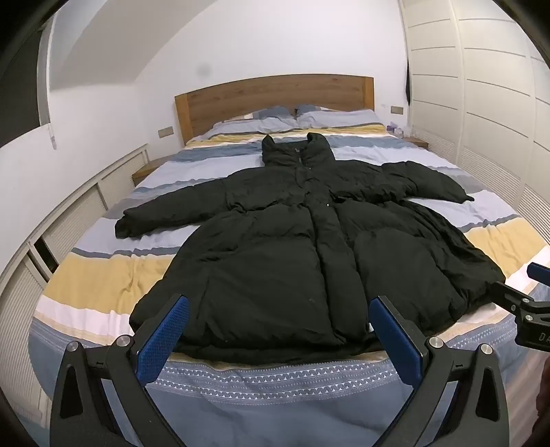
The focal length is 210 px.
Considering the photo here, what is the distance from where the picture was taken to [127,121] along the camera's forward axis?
1.369 m

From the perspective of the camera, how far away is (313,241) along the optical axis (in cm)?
32.9

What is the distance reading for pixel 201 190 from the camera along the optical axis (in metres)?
0.590

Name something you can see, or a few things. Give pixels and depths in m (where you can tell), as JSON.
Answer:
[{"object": "tall white wardrobe", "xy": [481, 102]}, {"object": "black puffer coat", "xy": [292, 261], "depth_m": 0.275}, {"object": "wooden headboard", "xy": [275, 96], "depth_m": 1.577}, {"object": "bed", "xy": [102, 281], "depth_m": 0.351}]

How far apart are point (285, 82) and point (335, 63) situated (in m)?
0.514

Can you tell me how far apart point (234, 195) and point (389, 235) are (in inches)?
15.96

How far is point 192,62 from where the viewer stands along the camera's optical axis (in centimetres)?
132.2

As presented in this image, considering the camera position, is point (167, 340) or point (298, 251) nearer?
point (167, 340)

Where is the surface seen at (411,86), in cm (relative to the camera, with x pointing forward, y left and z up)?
(147.4, -137.6, 153.2)

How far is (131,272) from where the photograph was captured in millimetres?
380

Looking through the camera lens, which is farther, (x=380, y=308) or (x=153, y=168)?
(x=153, y=168)

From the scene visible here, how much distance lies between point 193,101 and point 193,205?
63.29 inches

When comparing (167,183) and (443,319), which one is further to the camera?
(167,183)

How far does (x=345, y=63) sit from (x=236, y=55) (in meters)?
0.977

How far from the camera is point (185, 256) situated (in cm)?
35.7

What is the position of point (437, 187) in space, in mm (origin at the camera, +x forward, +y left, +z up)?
(497, -478, 140)

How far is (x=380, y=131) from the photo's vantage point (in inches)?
54.11

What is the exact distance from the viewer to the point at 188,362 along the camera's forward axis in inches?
8.59
